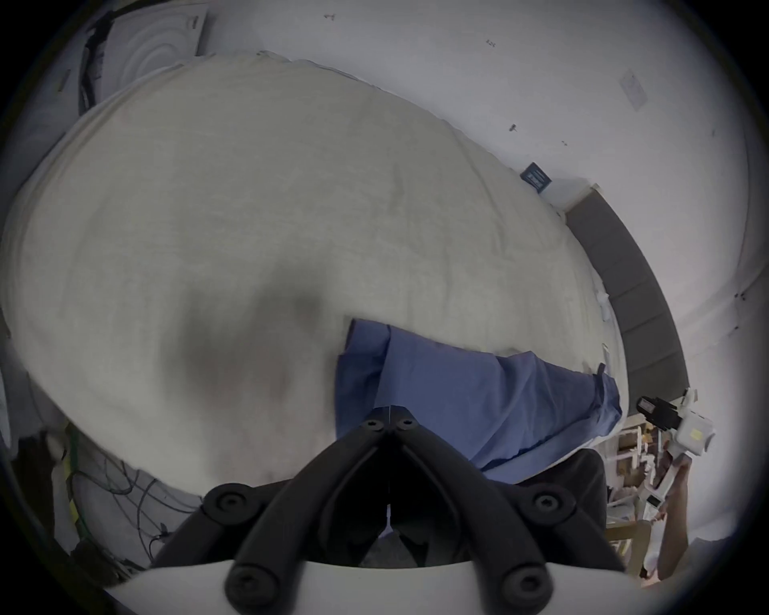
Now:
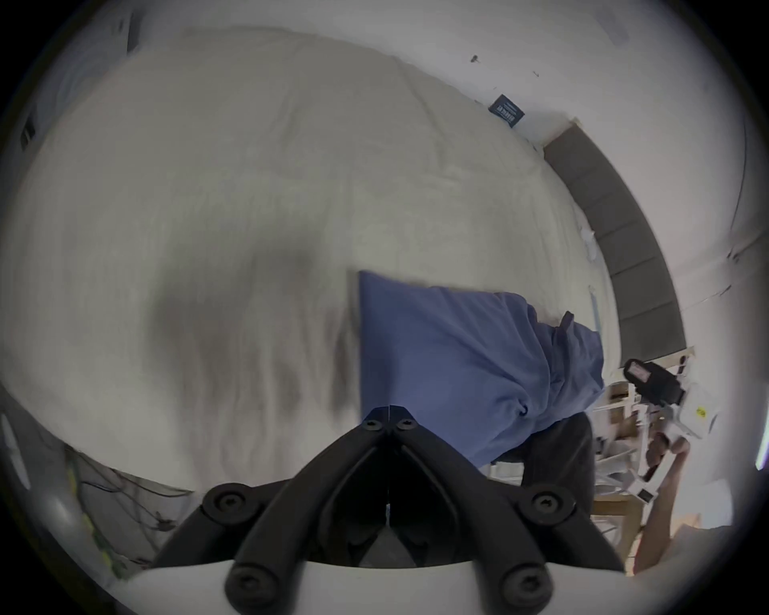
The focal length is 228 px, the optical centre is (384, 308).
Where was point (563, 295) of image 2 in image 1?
[581, 354]
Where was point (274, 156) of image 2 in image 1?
[391, 233]
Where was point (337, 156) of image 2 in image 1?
[433, 239]
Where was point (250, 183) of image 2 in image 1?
[379, 254]
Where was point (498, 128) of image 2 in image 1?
[529, 199]
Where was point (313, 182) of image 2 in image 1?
[421, 262]
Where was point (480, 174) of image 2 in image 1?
[521, 253]
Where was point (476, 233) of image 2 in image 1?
[520, 306]
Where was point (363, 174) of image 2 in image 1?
[451, 257]
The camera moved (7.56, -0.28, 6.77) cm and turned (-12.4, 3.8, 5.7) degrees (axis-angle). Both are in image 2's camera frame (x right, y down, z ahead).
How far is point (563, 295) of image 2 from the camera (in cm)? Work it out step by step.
In image 1: (581, 354)
Lens distortion: too large to triangulate
Depth: about 34.3 cm
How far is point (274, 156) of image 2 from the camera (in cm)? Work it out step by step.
In image 1: (391, 233)
Lens distortion: too large to triangulate
Depth: about 15.3 cm
